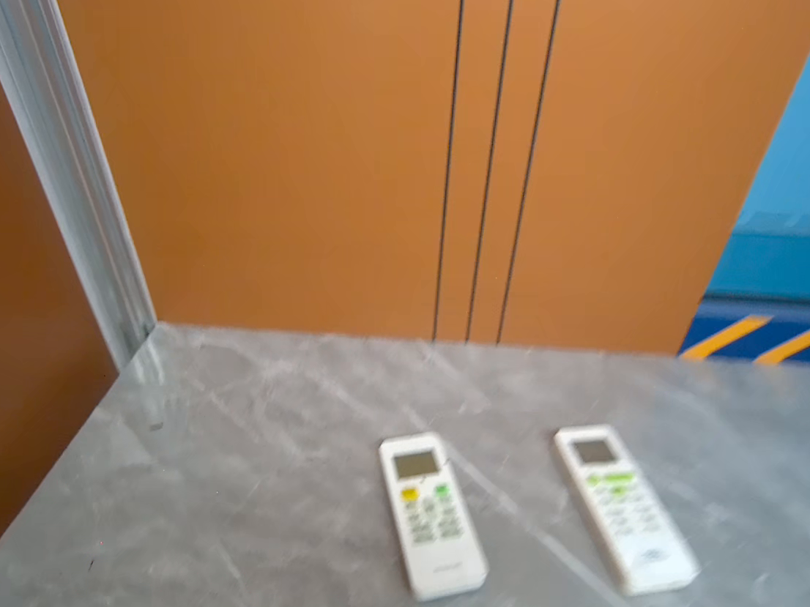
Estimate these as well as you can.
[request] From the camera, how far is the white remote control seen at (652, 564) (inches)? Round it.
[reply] 14
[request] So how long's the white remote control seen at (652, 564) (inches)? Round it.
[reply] 5
